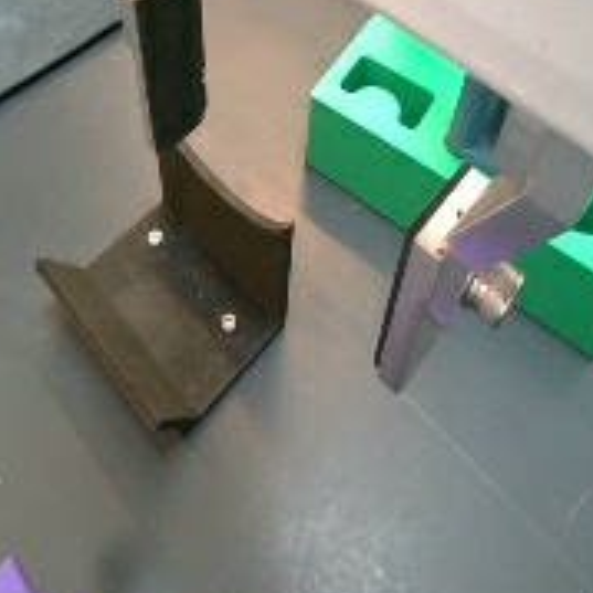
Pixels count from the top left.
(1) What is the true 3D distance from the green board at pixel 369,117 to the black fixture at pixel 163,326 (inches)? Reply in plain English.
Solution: The distance separating the green board at pixel 369,117 and the black fixture at pixel 163,326 is roughly 7.0 inches.
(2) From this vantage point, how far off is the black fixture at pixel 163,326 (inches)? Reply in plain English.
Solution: The camera depth at the black fixture at pixel 163,326 is 13.0 inches.
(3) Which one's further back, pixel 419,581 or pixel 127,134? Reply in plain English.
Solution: Of pixel 419,581 and pixel 127,134, the more distant from the viewpoint is pixel 127,134.
